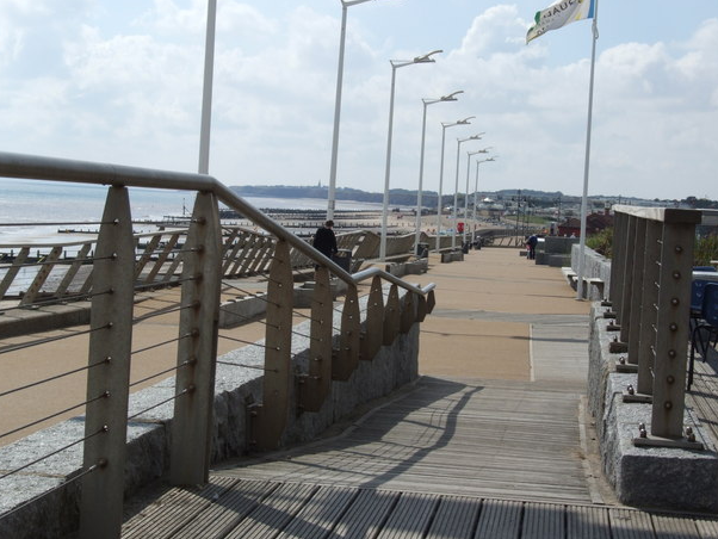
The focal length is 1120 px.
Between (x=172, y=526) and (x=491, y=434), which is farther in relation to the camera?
(x=491, y=434)

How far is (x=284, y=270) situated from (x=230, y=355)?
0.89 meters

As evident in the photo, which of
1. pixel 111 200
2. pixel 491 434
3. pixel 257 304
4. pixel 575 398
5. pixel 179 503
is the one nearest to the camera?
pixel 111 200

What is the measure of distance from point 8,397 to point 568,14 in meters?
23.7

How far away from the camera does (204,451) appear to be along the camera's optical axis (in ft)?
13.4

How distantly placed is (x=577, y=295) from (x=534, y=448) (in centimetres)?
2187

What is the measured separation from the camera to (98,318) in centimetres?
332

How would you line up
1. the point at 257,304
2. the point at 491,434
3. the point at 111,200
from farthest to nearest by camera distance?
the point at 257,304 > the point at 491,434 > the point at 111,200

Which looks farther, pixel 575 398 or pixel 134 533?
pixel 575 398

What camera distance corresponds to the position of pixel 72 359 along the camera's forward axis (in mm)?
10331

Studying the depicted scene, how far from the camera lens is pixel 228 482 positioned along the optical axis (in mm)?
4236

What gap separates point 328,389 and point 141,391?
1943 millimetres

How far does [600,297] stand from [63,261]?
441 inches

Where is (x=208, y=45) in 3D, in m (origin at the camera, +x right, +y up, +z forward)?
(-2.40, 3.56, 17.80)

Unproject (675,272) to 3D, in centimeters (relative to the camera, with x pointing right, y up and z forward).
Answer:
(127, -1, 450)

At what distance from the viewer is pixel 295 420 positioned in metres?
6.34

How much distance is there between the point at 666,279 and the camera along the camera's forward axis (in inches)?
178

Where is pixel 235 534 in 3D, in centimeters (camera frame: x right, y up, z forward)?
(-41, -87, 367)

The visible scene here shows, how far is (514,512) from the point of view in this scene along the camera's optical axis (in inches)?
160

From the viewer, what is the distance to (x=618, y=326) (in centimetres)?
815

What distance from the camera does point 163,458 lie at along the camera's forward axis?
4.16 metres

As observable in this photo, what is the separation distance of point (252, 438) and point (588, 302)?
22011mm

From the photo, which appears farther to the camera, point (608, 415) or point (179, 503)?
point (608, 415)
